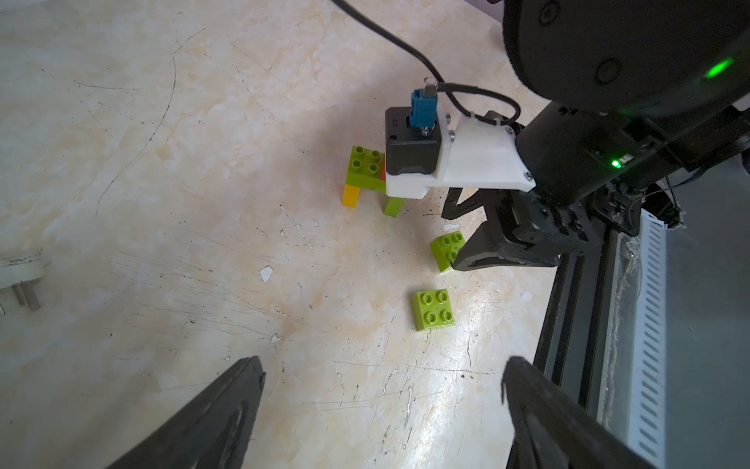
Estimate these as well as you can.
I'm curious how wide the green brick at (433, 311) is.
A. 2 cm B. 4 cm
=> B. 4 cm
